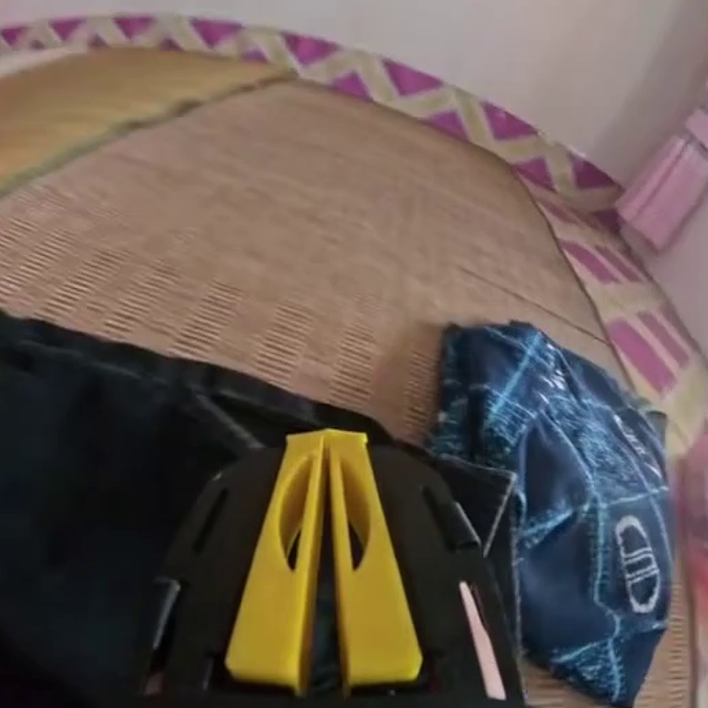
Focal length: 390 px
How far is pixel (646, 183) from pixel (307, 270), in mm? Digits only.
1447

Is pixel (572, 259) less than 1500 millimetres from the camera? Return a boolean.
True

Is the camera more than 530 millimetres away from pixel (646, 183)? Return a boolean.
True

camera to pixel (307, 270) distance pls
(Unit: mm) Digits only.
423

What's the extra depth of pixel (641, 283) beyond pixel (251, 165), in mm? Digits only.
484

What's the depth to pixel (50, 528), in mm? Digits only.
157

